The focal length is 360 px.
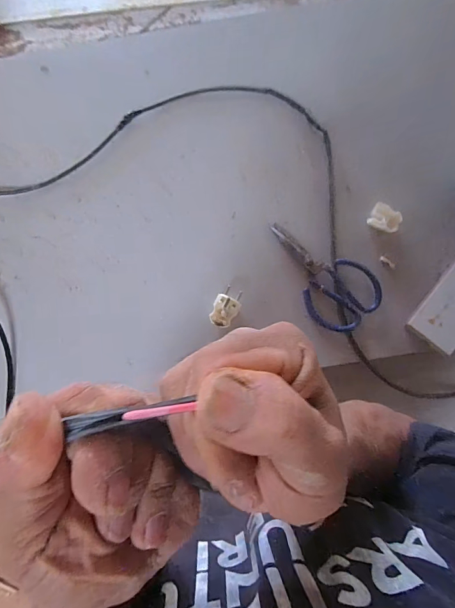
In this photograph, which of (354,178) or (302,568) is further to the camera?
(354,178)

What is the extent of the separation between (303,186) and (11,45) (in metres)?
0.635

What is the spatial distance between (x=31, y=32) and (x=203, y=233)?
0.549 m

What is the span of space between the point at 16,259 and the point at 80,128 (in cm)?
23.6

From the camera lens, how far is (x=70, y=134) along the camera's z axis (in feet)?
1.910

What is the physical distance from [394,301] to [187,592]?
43.7cm

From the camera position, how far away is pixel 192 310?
54.6 cm

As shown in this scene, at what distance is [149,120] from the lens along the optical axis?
0.567m

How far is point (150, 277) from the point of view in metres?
0.553

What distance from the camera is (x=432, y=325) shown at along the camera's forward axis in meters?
0.499

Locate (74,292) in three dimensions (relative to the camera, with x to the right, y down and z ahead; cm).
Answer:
(-23.9, -1.8, 55.5)

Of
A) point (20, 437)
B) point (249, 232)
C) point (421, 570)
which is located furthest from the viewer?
point (249, 232)

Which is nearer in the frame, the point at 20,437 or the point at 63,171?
the point at 20,437

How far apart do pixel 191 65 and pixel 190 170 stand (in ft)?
0.612

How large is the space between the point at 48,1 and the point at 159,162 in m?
0.457

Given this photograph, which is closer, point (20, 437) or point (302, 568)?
point (20, 437)

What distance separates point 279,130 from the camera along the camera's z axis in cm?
55.9

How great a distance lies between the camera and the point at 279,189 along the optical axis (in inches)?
21.88

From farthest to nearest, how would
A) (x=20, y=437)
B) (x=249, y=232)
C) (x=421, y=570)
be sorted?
(x=249, y=232), (x=421, y=570), (x=20, y=437)

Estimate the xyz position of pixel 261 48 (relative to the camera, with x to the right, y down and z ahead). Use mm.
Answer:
(54, -411, 575)

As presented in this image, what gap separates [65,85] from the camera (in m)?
0.599

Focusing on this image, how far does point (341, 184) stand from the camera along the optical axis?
0.559 m

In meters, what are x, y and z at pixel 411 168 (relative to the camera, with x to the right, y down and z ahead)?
(0.285, -0.210, 0.553)
